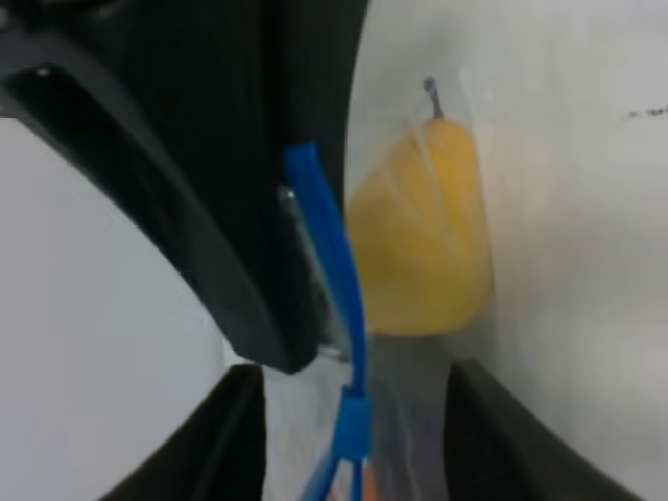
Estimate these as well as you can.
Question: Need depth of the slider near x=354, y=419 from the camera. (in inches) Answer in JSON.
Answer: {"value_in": 4.1}

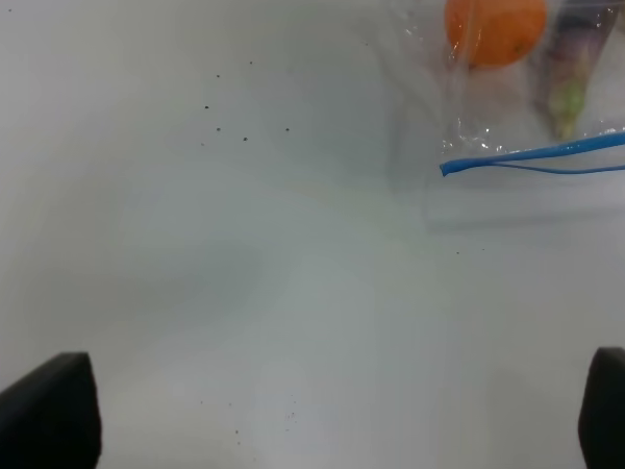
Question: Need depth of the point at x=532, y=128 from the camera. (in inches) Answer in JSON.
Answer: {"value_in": 14.8}

